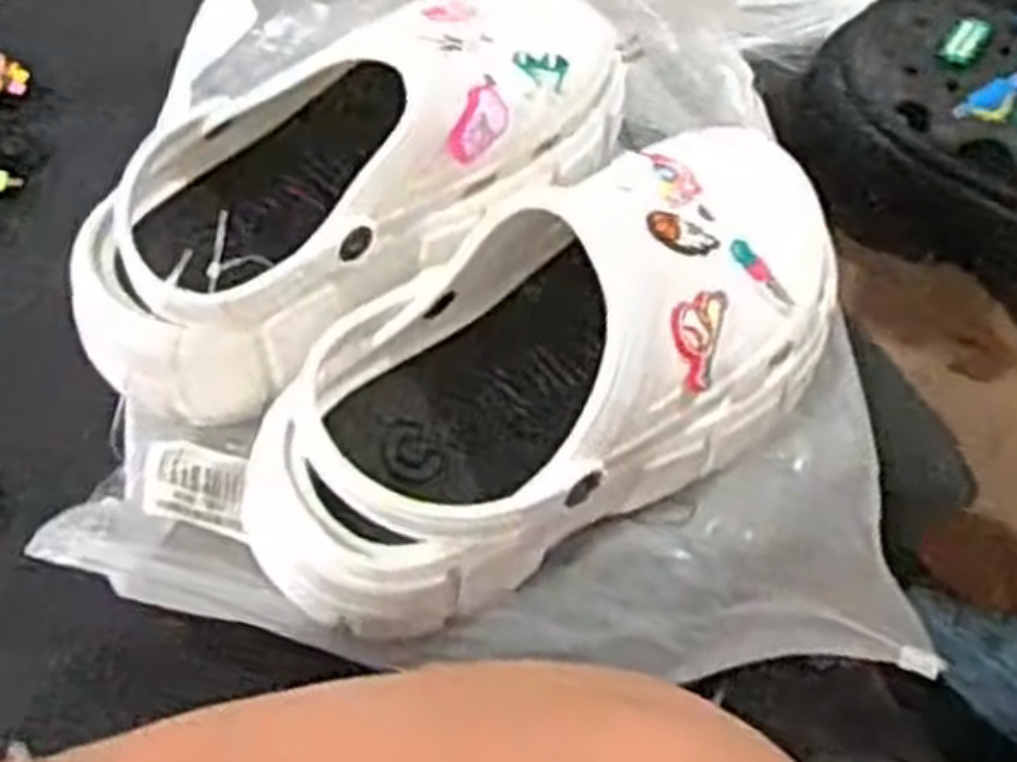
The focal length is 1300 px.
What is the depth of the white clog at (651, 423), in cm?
48.1
